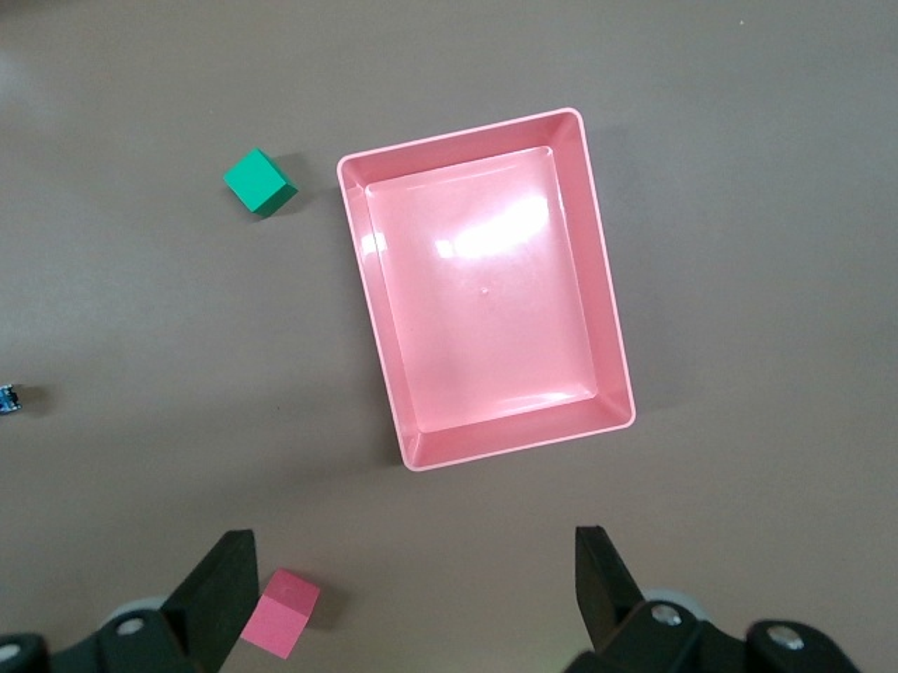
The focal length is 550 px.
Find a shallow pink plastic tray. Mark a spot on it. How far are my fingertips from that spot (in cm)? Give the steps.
Where the fingertips would meet: at (416, 536), depth ≈ 16.4 cm
Shallow pink plastic tray: at (606, 338), depth ≈ 57.5 cm
Ahead = object depth − fingertip depth = 57.5 − 16.4 = 41.1 cm
Right of the fingertips ≈ 17.4 cm
Down from the fingertips ≈ -6.0 cm
Distance = √(ahead² + right² + down²) = √(41.1² + 17.4² + (-6.0)²) = 45.0 cm
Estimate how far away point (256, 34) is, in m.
0.60
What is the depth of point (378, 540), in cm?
66.5
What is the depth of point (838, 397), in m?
0.65
